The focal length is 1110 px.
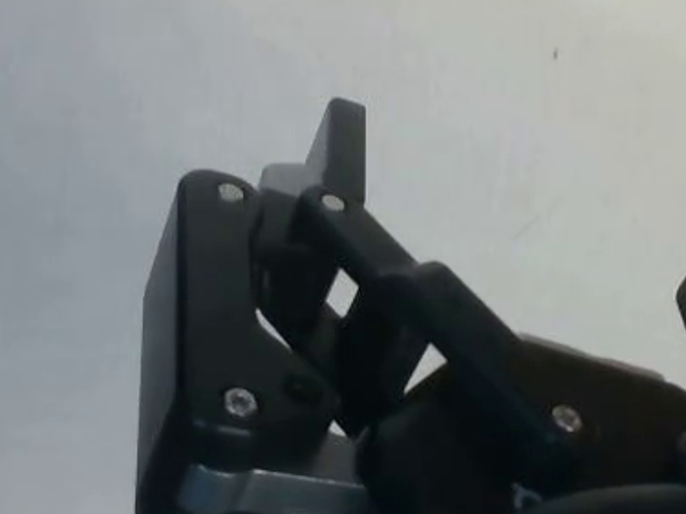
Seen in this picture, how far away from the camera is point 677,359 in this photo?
571 millimetres

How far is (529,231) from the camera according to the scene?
1.710 feet

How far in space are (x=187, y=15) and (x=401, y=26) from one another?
0.085 meters

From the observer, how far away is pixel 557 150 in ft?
1.629

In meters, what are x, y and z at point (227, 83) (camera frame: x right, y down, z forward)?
(-0.047, -0.071, 0.472)

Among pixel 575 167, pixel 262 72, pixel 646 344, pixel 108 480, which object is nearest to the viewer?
pixel 262 72

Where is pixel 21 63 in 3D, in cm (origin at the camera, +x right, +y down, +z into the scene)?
(-12.8, -7.7, 46.4)

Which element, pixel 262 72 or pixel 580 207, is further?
pixel 580 207

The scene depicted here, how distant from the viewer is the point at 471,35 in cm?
46.4

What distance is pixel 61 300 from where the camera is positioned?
1.746 feet

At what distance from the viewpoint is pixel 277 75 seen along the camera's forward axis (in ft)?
1.544

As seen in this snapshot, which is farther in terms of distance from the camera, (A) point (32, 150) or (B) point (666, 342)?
(B) point (666, 342)

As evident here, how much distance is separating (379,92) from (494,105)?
0.050 m

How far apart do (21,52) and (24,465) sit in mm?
237

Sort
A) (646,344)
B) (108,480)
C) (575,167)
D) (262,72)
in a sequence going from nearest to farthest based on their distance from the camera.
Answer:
(262,72), (575,167), (646,344), (108,480)

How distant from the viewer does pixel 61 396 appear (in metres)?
0.567

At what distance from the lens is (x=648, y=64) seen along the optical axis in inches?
18.70

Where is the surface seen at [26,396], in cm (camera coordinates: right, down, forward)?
(-15.9, 7.0, 56.6)

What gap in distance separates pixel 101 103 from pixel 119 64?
0.019 m

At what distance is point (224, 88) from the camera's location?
0.474m

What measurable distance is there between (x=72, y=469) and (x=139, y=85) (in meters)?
0.231

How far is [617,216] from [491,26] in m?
0.115

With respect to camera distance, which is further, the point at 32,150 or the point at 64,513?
the point at 64,513
